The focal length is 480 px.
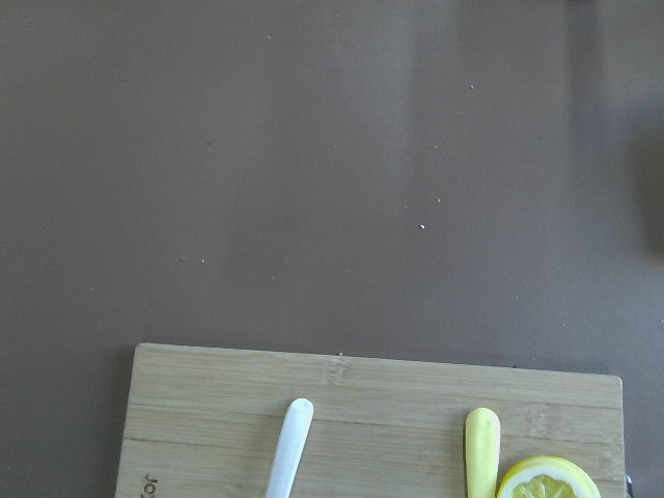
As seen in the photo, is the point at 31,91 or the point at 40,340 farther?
the point at 31,91

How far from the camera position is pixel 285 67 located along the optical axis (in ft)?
1.271

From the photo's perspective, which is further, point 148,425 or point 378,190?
point 378,190

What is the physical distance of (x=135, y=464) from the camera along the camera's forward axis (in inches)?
12.54

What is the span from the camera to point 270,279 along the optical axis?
35.6cm

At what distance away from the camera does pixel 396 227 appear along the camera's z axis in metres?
0.357

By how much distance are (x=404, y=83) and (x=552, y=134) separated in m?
0.119

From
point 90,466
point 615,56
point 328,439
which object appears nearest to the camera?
point 328,439

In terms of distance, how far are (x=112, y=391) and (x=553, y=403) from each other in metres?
0.304

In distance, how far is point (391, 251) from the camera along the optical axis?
35.4 centimetres

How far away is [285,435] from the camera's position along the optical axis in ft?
1.012

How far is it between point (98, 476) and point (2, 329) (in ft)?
0.434

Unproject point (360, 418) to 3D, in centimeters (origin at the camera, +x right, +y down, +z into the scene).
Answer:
(1.8, 11.3, 31.6)

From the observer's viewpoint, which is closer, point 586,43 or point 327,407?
point 327,407

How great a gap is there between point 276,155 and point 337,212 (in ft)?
0.219

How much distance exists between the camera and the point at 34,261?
0.369 metres

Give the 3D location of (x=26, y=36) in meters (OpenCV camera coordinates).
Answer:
(-0.262, -0.180, 0.408)

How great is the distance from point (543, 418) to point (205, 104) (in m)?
0.337

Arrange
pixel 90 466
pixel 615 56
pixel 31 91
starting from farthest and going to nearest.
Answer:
1. pixel 31 91
2. pixel 615 56
3. pixel 90 466

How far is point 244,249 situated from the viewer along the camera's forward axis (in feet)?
1.186

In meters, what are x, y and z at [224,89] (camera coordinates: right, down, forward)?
(-0.088, -0.127, 0.387)

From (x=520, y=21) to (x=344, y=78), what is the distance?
0.482ft

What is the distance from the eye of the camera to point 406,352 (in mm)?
339
